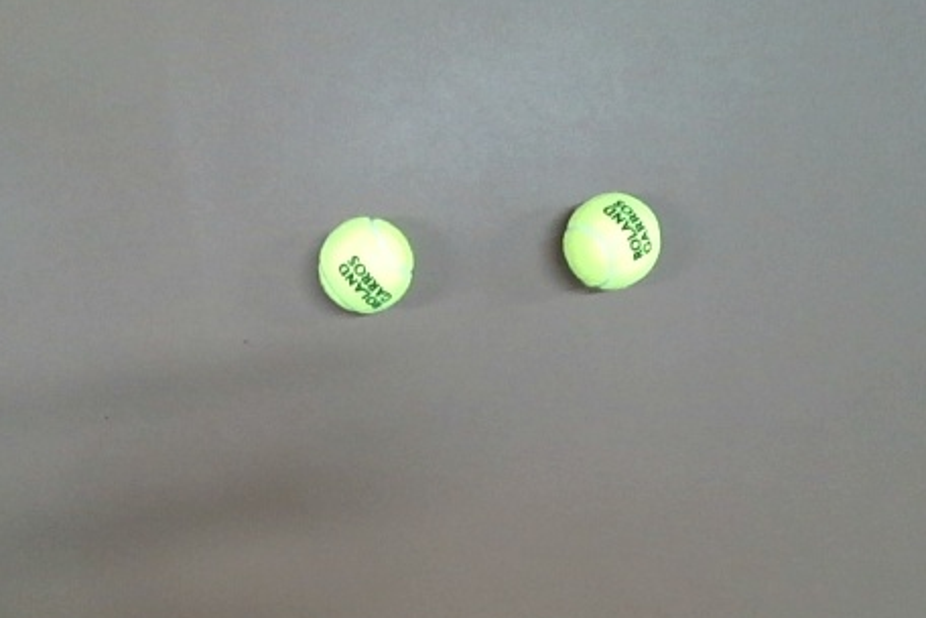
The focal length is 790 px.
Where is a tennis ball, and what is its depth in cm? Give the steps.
Position in the image: (366, 259)
Edges: (319, 265), (413, 265)
Size in pixels = 413 - 319 = 94 px
True size ≈ 6.6 cm
Depth = focal length * true size / size in pixels = 790 * 6.6 / 94 = 55.5 cm
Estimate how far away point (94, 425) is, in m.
0.63
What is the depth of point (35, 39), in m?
0.56
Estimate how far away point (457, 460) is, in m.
0.65
